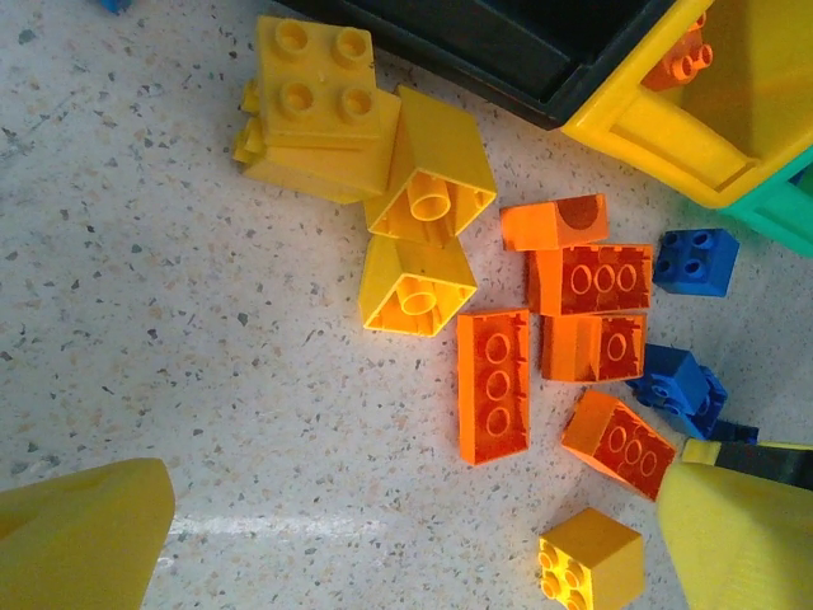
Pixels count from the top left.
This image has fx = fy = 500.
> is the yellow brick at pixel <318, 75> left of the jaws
yes
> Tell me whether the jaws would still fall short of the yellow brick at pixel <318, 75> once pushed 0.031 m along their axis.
yes
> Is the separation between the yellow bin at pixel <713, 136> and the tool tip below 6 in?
no
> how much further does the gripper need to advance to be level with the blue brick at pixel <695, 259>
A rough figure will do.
17 cm
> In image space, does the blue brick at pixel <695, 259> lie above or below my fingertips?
above
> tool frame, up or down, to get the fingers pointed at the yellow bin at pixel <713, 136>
up
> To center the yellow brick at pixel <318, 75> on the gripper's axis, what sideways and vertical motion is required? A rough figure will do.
left by 3 cm / up by 7 cm
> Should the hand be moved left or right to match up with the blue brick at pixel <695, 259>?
right
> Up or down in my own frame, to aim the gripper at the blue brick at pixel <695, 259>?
down
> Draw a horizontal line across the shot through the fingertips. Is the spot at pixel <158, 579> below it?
yes
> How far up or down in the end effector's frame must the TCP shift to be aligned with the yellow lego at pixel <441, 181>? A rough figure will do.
up by 4 cm
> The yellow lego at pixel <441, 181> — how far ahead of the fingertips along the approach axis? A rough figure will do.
9 cm
